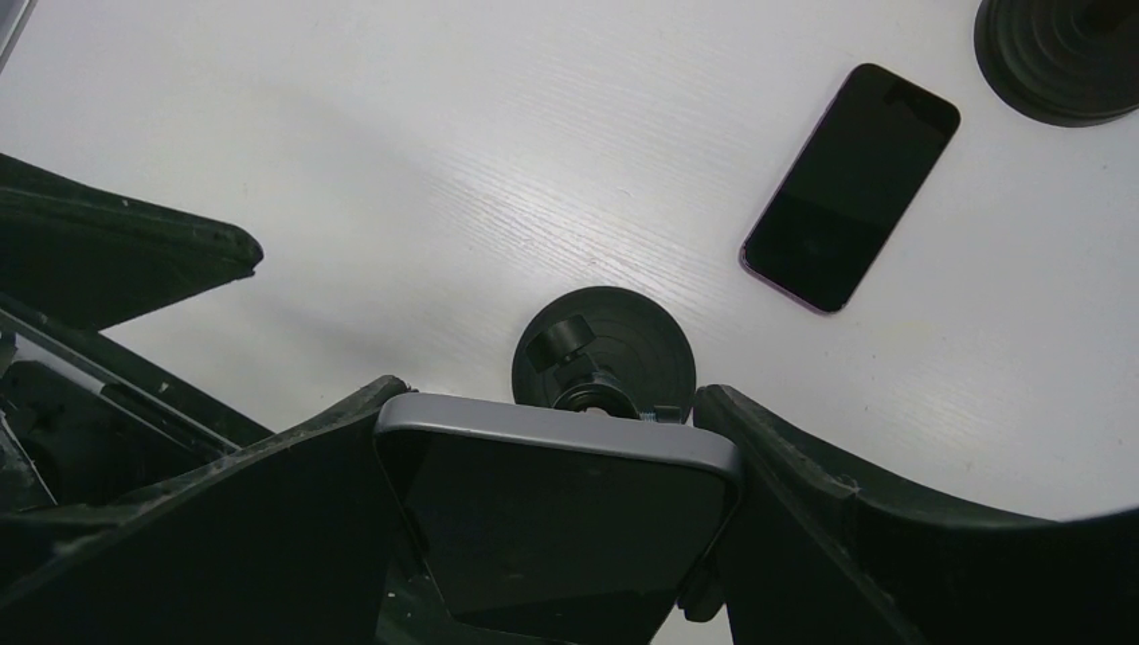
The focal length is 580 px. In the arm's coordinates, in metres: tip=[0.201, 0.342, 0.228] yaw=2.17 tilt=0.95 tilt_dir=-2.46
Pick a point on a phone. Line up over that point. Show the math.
Phone: pixel (888, 126)
Going straight down, the gripper lands at: (555, 390)
Error right in the picture ≈ 0.174 m
Error up in the picture ≈ 0.150 m
Picture right, in the arm's axes = (cos(yaw), sin(yaw)) = (cos(2.17), sin(2.17)) = (-0.564, 0.826)
Picture up, in the arm's axes = (-sin(yaw), cos(yaw)) = (-0.826, -0.564)
Move = error right × picture right + error up × picture up = 0.174 × (-0.564, 0.826) + 0.150 × (-0.826, -0.564) = (-0.222, 0.059) m
Goal = tip + move = (0.201, 0.342) + (-0.222, 0.059) = (-0.021, 0.401) m
Distance to move = √((-0.222)² + 0.059²) = 0.230 m
Already lined up (within 0.02 m)? 0.230 ≥ 0.02, so no
